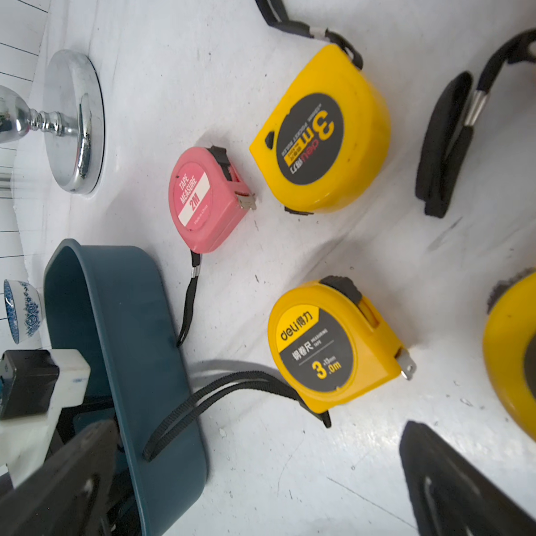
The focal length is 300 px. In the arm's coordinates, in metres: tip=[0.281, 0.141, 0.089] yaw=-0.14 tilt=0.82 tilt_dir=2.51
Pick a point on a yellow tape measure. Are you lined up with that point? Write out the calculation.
Yellow tape measure: at (339, 352)
Spot straight below the gripper: (341, 381)
Gap right in the picture ~ -0.001 m
Gap up in the picture ~ 0.013 m
Picture right, in the arm's axes = (cos(yaw), sin(yaw)) = (cos(-0.14), sin(-0.14)) = (0.990, -0.140)
Picture up, in the arm's axes = (-sin(yaw), cos(yaw)) = (0.140, 0.990)
Move = gap right * picture right + gap up * picture up = -0.001 * (0.990, -0.140) + 0.013 * (0.140, 0.990) = (0.001, 0.013) m
New position = tip + move = (0.281, 0.141) + (0.001, 0.013) = (0.282, 0.154) m
Distance to move = sqrt(0.001**2 + 0.013**2) = 0.013 m
Lined up (within 0.02 m)? 0.013 < 0.02, so yes
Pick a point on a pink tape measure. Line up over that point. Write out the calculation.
Pink tape measure: at (211, 199)
Spot straight below the gripper: (341, 381)
Gap right in the picture ~ -0.091 m
Gap up in the picture ~ 0.079 m
Picture right, in the arm's axes = (cos(yaw), sin(yaw)) = (cos(-0.14), sin(-0.14)) = (0.990, -0.140)
Picture up, in the arm's axes = (-sin(yaw), cos(yaw)) = (0.140, 0.990)
Move = gap right * picture right + gap up * picture up = -0.091 * (0.990, -0.140) + 0.079 * (0.140, 0.990) = (-0.079, 0.091) m
New position = tip + move = (0.281, 0.141) + (-0.079, 0.091) = (0.202, 0.232) m
Distance to move = sqrt((-0.079)**2 + 0.091**2) = 0.121 m
Lined up already (within 0.02 m)? 0.121 >= 0.02, so no
